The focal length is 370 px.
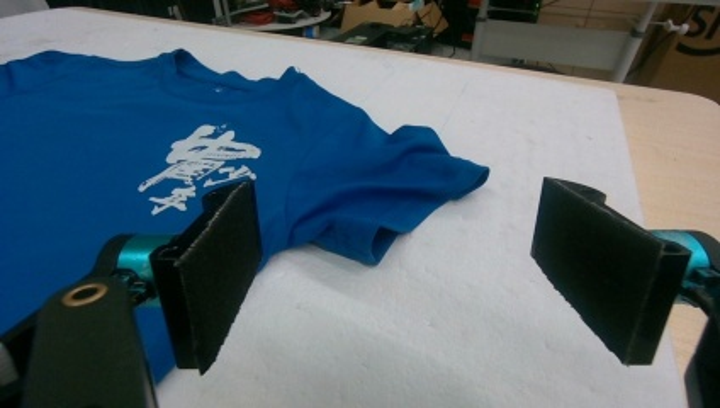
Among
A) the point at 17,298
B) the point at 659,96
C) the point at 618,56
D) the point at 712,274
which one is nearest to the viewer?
the point at 712,274

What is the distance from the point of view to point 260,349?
5.50 inches

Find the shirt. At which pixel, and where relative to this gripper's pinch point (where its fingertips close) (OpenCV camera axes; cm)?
(128, 143), offset (-16.9, -5.1, 14.2)

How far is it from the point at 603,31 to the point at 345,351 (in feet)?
5.655

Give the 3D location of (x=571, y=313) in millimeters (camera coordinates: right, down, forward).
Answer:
(88, 45, 151)

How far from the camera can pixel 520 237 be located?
0.608 ft

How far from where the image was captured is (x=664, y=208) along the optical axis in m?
0.219

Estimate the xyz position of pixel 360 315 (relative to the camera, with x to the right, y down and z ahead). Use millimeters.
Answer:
(1, 45, 151)

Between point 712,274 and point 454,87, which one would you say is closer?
point 712,274

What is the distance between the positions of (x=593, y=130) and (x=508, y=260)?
16.4 centimetres

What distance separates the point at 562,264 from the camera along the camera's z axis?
9.4 centimetres

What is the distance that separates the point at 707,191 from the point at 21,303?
0.380 metres

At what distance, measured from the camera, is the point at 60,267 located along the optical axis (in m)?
0.172

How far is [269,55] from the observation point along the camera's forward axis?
0.404 metres

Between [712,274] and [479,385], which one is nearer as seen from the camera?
[712,274]

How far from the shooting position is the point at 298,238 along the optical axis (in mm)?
179

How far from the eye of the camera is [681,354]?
0.443 ft

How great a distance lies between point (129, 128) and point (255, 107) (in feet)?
0.304
